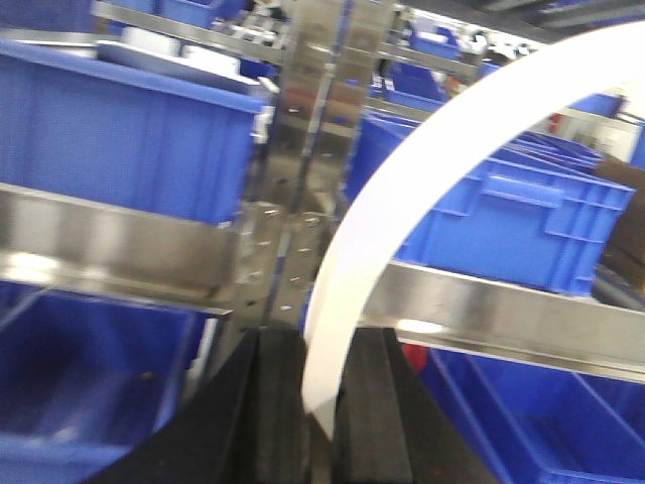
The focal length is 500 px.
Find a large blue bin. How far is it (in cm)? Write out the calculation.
Pixel: (95, 130)
Endpoints: (105, 202), (132, 68)
Apparent size = sqrt((132 - 105)^2 + (202 - 68)^2) = 137 px
Physical size: about 14.1 cm
Depth = focal length * physical size / apparent size = 500 * 14.1 / 137 = 51.5 cm
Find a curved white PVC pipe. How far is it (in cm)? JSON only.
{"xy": [586, 65], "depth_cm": 8.4}
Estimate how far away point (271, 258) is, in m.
0.600
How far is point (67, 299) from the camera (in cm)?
103.1
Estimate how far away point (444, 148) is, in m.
0.088
